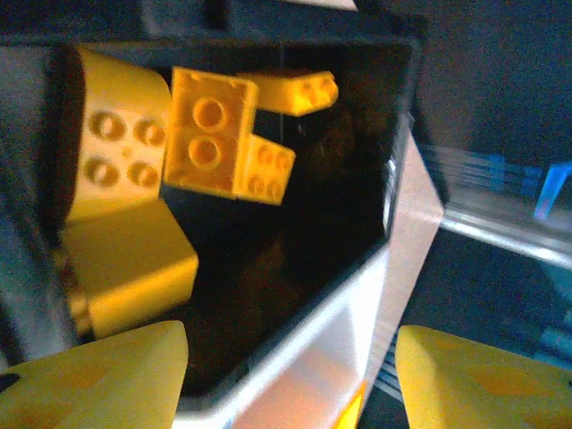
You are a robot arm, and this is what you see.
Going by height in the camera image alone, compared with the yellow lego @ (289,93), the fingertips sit lower.
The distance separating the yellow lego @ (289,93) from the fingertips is 11.2 centimetres.
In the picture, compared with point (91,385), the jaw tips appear higher.
